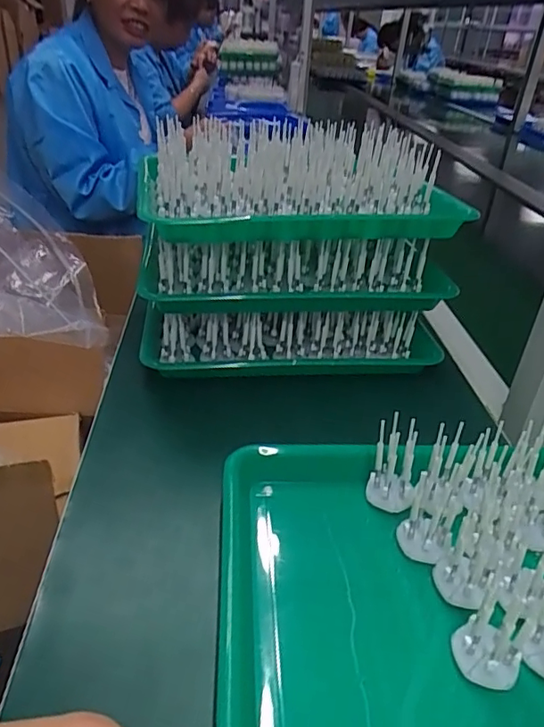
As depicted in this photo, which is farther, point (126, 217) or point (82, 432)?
point (126, 217)

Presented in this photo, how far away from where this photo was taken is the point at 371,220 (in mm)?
502

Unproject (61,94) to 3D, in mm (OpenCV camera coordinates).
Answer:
(-427, -546, 1093)

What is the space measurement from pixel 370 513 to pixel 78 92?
105.9 centimetres

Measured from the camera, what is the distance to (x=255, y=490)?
452 millimetres

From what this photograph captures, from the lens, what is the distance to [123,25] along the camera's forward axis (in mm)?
1136

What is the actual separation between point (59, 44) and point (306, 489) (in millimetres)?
1097

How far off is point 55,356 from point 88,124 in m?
0.561

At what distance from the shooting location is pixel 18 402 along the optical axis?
33.78 inches

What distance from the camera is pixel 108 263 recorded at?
1074mm

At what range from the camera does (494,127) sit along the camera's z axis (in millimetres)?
2391

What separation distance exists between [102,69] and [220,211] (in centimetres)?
83.8

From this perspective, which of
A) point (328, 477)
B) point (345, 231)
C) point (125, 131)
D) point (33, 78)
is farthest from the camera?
point (125, 131)

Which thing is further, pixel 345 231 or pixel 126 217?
pixel 126 217

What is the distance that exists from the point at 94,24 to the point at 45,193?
0.371 meters

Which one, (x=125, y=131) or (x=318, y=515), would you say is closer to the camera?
(x=318, y=515)

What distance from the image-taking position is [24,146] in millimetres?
1132

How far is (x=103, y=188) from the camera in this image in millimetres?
1137

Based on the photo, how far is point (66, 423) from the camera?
2.739 feet

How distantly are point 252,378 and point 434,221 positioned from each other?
24.1cm

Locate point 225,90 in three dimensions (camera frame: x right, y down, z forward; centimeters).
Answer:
(-21.7, -126.1, 249.1)

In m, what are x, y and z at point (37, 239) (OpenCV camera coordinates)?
(-0.293, -0.155, 0.674)

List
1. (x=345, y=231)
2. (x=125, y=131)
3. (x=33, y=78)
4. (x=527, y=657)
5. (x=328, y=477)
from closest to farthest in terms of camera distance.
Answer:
(x=527, y=657) < (x=328, y=477) < (x=345, y=231) < (x=33, y=78) < (x=125, y=131)
